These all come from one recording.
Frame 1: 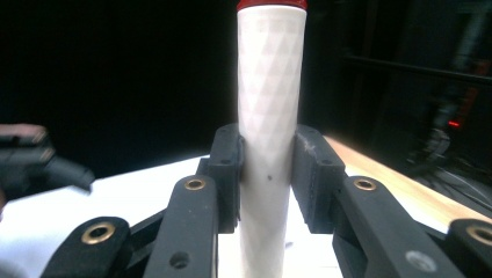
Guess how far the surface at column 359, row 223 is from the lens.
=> 6.0 centimeters
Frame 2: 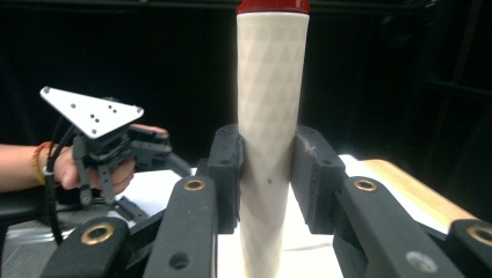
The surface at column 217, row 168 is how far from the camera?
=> 7.6 centimeters
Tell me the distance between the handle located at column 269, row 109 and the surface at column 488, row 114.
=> 139.0 centimeters
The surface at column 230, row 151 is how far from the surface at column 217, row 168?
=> 1.1 centimeters
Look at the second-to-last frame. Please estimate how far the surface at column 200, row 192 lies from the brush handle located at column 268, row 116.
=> 3.8 centimeters
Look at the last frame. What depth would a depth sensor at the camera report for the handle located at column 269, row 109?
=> 8.8 centimeters
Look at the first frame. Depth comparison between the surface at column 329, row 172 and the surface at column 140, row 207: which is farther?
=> the surface at column 140, row 207
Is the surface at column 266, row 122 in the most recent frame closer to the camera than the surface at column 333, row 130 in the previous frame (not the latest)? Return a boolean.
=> true
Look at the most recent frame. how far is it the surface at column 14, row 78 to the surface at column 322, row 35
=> 124.5 centimeters
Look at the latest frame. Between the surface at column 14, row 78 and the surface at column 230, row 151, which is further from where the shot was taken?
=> the surface at column 14, row 78
